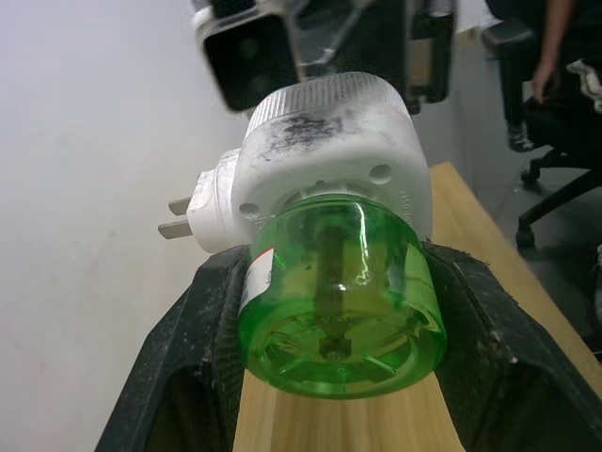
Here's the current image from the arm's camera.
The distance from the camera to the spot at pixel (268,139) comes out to 9.3 cm.
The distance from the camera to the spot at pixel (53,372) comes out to 21.0 cm.
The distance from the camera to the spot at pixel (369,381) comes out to 7.9 cm.
